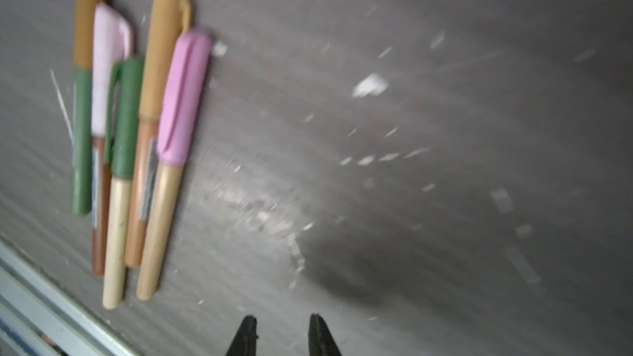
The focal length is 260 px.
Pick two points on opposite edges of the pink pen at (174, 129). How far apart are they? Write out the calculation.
Real size ~ 13.7 cm
Endpoints: (138, 298), (196, 30)
Size in the image = sqrt((196 - 138)**2 + (298 - 30)**2) = 274 px
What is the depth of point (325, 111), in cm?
11.2
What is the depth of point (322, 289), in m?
0.124
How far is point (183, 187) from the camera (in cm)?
13.8
